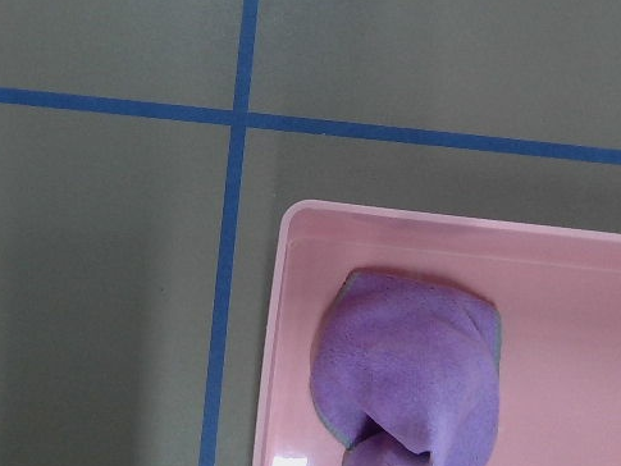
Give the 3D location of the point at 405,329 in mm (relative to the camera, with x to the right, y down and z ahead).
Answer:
(56, 57, 351)

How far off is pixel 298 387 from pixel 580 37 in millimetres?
306

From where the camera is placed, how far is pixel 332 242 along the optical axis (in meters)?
0.390

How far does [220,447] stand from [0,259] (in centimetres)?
18.8

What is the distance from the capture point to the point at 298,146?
1.304 ft

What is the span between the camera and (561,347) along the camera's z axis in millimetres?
403

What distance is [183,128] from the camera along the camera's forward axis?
39.1cm

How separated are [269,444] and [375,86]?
0.811ft

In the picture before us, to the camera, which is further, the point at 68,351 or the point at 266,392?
the point at 68,351

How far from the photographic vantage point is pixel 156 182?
386 mm

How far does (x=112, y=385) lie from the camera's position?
37.4 centimetres

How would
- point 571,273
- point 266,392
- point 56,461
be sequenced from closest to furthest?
1. point 266,392
2. point 56,461
3. point 571,273

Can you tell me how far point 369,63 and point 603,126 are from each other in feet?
0.546

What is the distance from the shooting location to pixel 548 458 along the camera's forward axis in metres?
0.397

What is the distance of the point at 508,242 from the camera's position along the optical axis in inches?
13.87

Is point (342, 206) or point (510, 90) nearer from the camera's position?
point (342, 206)

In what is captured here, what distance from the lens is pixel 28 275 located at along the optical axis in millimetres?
374

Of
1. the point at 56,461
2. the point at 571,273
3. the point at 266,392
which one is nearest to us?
the point at 266,392

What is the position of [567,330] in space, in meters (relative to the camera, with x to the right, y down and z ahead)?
(0.172, 0.066, 0.404)

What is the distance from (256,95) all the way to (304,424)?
21.9 cm

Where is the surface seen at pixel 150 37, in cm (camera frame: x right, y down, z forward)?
(-10.6, -12.9, 39.3)

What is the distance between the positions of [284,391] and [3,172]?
0.233m

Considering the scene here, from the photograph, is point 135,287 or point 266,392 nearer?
point 266,392
